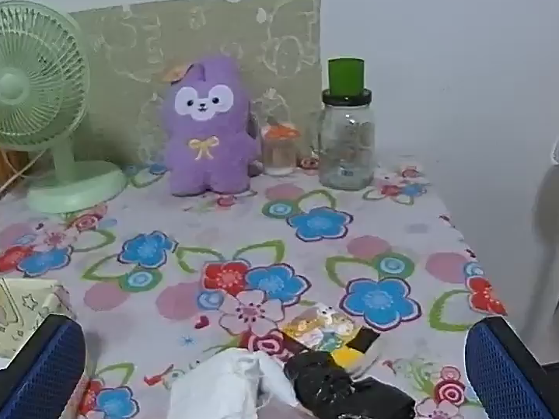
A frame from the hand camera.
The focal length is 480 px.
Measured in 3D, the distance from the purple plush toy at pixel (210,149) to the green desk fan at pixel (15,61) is 308 millimeters.
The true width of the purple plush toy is 129 millimeters.
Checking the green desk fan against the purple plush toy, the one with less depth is the green desk fan.
